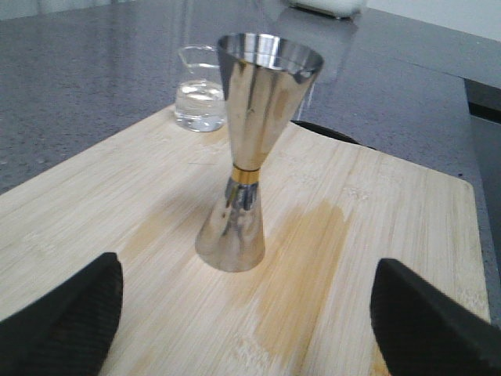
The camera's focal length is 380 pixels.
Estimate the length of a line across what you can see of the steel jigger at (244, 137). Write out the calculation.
Physical span ≈ 12.1 cm
Edge pixels: (206, 261), (275, 37)
Span in the image = √((275 - 206)² + (261 - 37)²) = 234 px
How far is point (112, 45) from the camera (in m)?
0.525
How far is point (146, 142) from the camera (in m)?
0.302
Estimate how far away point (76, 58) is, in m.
0.464
